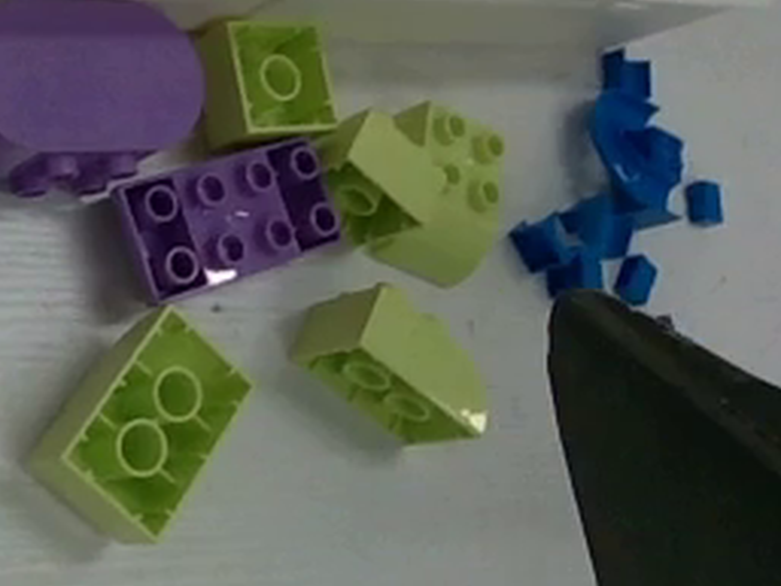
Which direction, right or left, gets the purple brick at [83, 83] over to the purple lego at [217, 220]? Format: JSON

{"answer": "right"}

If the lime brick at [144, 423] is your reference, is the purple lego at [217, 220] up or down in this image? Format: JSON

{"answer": "up"}

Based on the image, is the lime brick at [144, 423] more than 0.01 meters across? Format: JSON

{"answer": true}

